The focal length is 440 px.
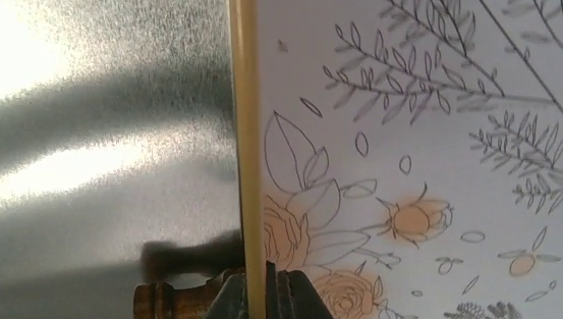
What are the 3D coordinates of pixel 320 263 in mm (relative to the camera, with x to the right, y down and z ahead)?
(12, 33, 140)

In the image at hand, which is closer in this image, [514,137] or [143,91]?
[143,91]

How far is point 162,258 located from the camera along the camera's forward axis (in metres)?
0.126

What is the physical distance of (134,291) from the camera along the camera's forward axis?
12.6 centimetres

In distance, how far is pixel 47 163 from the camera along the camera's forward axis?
106 mm

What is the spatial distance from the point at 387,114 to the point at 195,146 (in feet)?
0.168

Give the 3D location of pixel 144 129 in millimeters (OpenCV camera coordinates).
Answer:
(-34, -7, 107)

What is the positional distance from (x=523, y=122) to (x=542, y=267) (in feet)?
0.201

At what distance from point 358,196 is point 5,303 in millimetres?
108

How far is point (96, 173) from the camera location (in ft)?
0.359

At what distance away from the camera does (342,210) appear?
0.131m

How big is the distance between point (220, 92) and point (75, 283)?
0.072 m

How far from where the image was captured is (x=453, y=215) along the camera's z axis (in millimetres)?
139

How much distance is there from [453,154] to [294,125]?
48mm

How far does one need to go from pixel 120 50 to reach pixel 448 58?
8.1cm

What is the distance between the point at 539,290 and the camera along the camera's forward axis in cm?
16.3

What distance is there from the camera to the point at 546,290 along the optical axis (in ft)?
0.537

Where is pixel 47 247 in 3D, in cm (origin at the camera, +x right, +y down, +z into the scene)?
(-6.5, 2.4, 11.8)

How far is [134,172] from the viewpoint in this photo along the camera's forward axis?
112 millimetres

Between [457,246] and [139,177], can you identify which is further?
[457,246]

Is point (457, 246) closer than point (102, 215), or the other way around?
point (102, 215)
